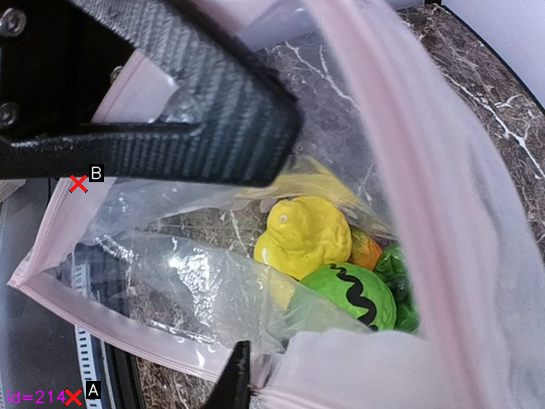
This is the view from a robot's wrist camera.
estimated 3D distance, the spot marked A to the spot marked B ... 49 centimetres
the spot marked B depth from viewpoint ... 7 centimetres
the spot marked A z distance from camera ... 33 centimetres
